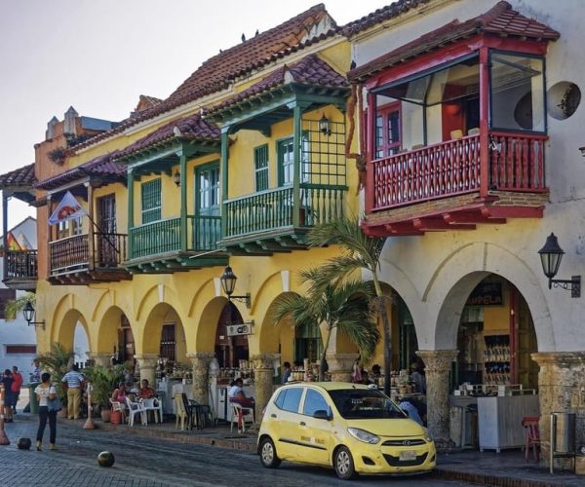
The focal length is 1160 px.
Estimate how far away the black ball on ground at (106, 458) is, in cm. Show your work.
Edges: (97, 459), (115, 459)
Actual span ≈ 30.1 cm
Apparent span = 115 - 97 = 18 px
Depth = focal length × actual span / apparent span = 1160 × 30.1 / 18 = 1939.8 cm
